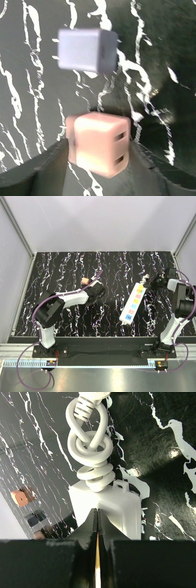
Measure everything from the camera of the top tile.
**Question:** How long is the small grey block at (87, 49) from one end to the other? Tell me briefly.
**Answer:** 4.2 cm or so.

**Question:** To grasp the small grey block at (87, 49), what opening width is needed? Answer in a sentence.
**Answer:** It measures about 2.7 cm.

**Question:** What depth would a depth sensor at the camera report for the small grey block at (87, 49)? Tell me briefly.
**Answer:** 12.8 cm from the camera.

**Question:** Distance of the plug at (98, 144) from the lens? Tell me briefly.
**Answer:** 13.6 cm, roughly.

